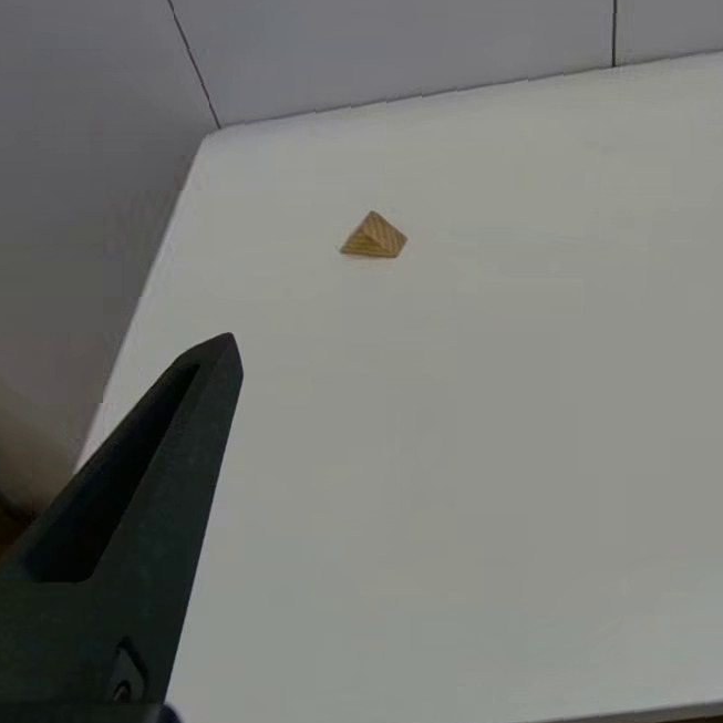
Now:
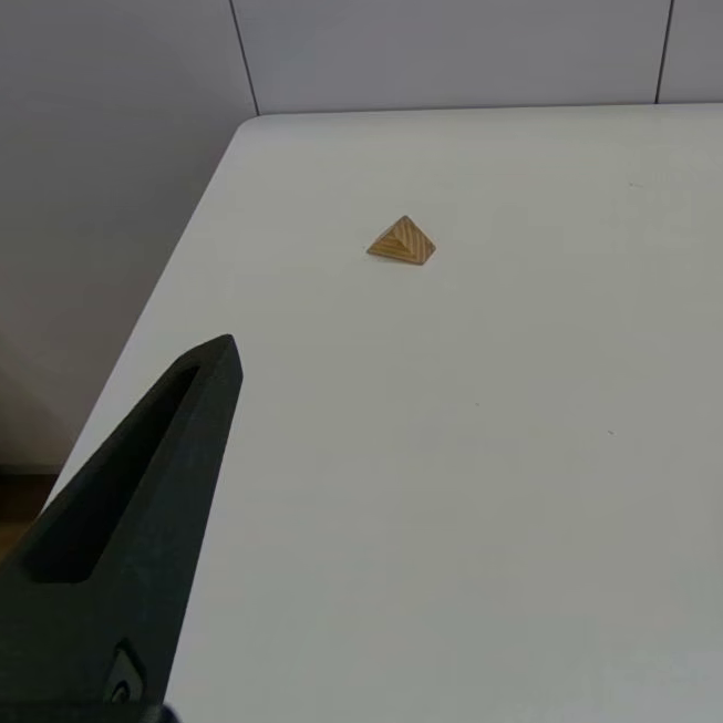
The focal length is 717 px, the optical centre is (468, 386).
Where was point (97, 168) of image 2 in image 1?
[69, 201]
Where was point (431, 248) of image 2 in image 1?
[402, 240]
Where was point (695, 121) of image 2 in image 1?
[654, 80]
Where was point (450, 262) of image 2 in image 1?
[424, 253]
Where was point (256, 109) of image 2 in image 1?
[216, 122]
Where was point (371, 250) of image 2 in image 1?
[344, 249]
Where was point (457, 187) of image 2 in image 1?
[423, 176]
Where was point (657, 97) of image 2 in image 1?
[614, 59]
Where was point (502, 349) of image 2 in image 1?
[482, 331]
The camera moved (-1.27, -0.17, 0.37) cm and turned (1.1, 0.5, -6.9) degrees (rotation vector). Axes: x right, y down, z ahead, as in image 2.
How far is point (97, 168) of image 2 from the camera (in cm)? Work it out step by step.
In image 1: (69, 201)
Lens distortion: small
With the camera's turn undone = (69, 201) rotated by (-1.1, -0.5, 6.9) degrees = (87, 168)
Disparity in x = 87 - 97 = -10 px
Pixels from centre = 87 - 468 = -381 px
Depth = (focal length * move right - pixels from centre * move ahead) / disparity = (717 * (-1.27) - (-381) * 0.37) / (-10) = (-910.59 - (-140.97)) / (-10) = -769.62 / (-10) = 77.0 cm
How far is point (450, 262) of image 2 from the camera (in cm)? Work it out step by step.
In image 1: (424, 253)
Lens distortion: small
With the camera's turn undone = (424, 253) rotated by (-1.1, -0.5, 6.9) degrees = (433, 262)
Disparity in x = 433 - 450 = -17 px
Pixels from centre = 433 - 468 = -35 px
Depth = (focal length * move right - pixels from centre * move ahead) / disparity = (717 * (-1.27) - (-35) * 0.37) / (-17) = (-910.59 - (-12.95)) / (-17) = -897.64 / (-17) = 52.8 cm
